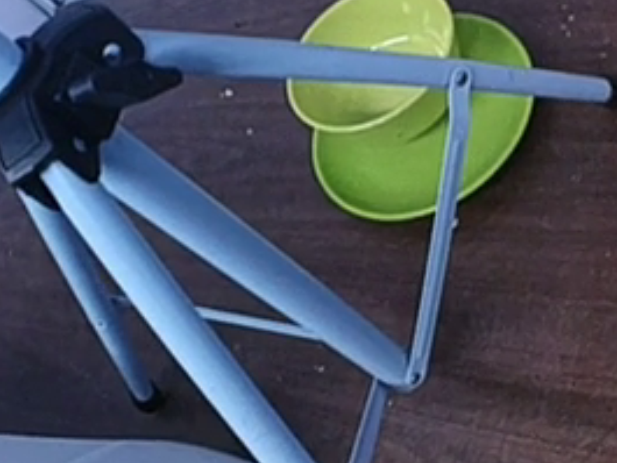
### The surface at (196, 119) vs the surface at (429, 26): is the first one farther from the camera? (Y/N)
Y.

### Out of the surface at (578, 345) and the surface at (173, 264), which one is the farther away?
The surface at (173, 264).

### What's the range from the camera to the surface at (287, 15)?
63.2 centimeters.

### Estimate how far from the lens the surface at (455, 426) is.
38.8 centimeters.

